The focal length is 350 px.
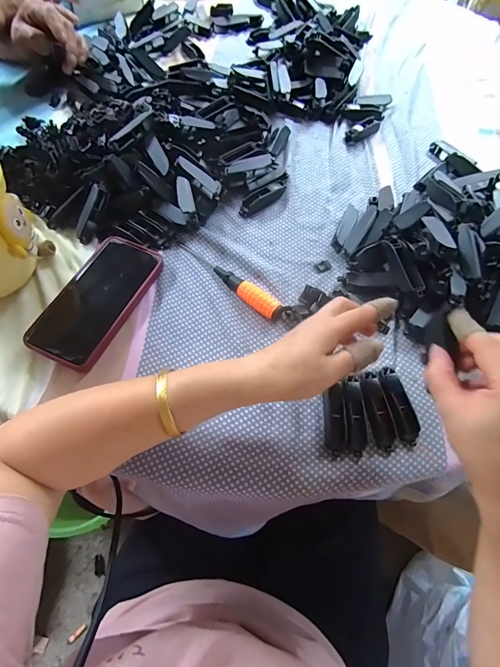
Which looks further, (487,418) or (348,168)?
(348,168)

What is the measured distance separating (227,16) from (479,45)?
19.79 inches

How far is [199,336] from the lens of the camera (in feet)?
1.265

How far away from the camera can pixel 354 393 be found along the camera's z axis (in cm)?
34.1

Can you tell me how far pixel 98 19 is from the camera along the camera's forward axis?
68.4 cm

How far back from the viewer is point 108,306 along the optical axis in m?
0.378

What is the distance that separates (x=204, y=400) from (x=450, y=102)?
68.6 cm

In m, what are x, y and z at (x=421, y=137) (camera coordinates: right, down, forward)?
(0.268, -0.306, 0.558)

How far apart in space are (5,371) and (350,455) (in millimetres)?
353

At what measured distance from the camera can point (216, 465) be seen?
32.2 cm

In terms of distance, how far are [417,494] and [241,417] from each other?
32.9 cm

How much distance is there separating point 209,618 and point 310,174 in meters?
0.560

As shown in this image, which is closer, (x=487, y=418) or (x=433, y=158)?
(x=487, y=418)

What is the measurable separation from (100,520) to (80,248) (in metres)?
0.609

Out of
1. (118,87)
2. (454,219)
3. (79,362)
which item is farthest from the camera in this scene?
(118,87)

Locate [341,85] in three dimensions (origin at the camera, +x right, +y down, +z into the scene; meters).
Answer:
(0.151, -0.408, 0.586)

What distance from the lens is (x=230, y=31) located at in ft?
2.314

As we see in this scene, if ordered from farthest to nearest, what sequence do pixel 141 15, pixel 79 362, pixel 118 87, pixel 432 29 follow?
pixel 432 29 → pixel 141 15 → pixel 118 87 → pixel 79 362

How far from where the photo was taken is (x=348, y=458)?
0.329 metres

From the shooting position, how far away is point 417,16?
0.759m

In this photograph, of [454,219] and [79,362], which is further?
[454,219]

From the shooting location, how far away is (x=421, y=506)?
0.729m

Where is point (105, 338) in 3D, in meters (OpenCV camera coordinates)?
(-0.151, 0.006, 0.369)
